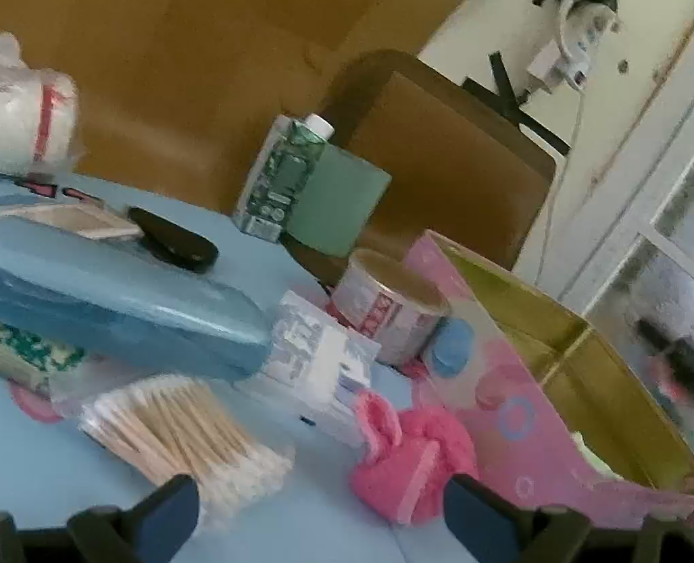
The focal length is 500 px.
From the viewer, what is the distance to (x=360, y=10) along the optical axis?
47.4 centimetres

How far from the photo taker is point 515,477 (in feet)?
0.923

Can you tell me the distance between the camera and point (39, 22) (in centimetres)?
35.8

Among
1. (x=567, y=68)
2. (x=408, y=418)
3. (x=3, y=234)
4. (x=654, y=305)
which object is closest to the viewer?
(x=3, y=234)

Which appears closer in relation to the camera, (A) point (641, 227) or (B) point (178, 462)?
(B) point (178, 462)

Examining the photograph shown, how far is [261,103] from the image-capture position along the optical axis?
0.501 metres

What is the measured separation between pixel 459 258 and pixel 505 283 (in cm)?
7.7

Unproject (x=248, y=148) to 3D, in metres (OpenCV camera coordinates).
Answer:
(-0.103, -0.145, 0.520)

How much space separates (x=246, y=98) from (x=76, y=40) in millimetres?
187

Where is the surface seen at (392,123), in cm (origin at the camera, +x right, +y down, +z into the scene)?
(5.1, -18.0, 54.9)

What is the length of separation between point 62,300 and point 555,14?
658mm

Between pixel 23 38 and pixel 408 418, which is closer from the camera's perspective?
pixel 408 418

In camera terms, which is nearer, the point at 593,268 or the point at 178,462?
the point at 178,462

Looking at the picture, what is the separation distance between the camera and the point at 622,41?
0.625m

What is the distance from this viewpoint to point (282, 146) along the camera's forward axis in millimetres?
469

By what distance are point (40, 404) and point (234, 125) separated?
0.386 m

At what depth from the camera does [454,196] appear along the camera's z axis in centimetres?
63.1

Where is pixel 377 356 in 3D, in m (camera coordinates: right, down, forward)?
(0.023, 0.055, 0.370)

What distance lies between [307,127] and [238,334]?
306 mm

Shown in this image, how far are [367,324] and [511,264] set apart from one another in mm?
447

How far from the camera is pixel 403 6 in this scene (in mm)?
484

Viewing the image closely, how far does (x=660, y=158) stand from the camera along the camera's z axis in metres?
0.714

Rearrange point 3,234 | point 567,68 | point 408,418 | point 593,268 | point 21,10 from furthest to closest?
1. point 593,268
2. point 567,68
3. point 21,10
4. point 408,418
5. point 3,234
